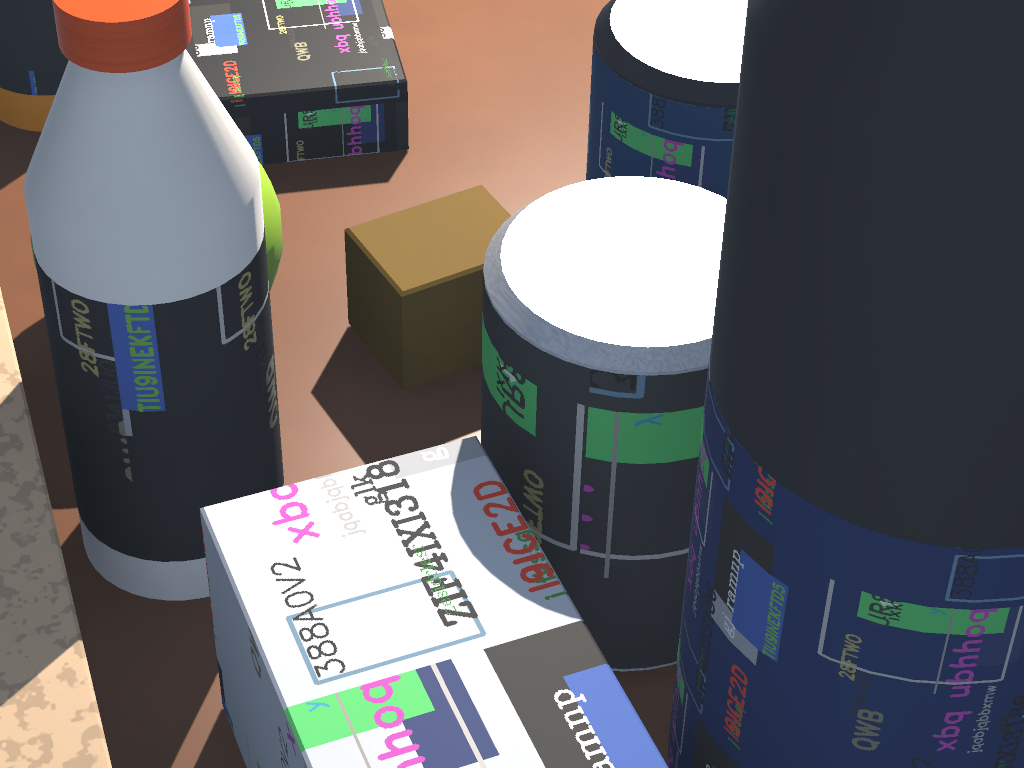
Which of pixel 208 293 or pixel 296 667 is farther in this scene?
pixel 208 293

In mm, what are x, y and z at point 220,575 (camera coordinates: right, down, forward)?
(-67, 44, 472)

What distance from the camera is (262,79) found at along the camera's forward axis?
690mm

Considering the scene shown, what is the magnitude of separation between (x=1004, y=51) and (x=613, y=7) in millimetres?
259

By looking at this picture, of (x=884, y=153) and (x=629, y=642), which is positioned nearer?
(x=884, y=153)

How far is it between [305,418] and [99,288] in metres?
0.133

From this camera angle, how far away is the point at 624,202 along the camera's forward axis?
0.504 meters

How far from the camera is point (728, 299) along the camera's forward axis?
36.5cm

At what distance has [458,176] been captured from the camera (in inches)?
27.55

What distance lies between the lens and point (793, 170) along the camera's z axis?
0.328m

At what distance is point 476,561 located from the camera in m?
0.465

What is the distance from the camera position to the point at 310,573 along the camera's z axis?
462mm

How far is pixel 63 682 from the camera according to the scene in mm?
447

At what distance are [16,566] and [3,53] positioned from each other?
278mm

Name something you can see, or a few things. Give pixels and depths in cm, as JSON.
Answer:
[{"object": "bottle", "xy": [152, 293], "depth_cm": 48.2}, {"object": "can", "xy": [605, 393], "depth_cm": 46.9}]

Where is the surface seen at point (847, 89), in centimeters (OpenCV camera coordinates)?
(5.1, -4.5, 31.3)

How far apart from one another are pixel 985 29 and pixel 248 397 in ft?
0.863

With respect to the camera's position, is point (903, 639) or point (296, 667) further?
point (296, 667)
